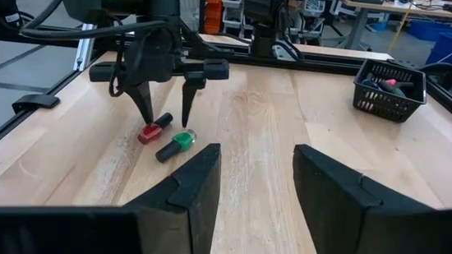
Q: does the tool need to go right to center on the black basket seen at (394, 107)
A: Yes.
Q: How far in front of the end effector tip, along its axis, is the black basket seen at (394, 107)? Answer in a sentence.
A: Along where the gripper points, the separation between its tips and the black basket seen at (394, 107) is 12.6 inches.
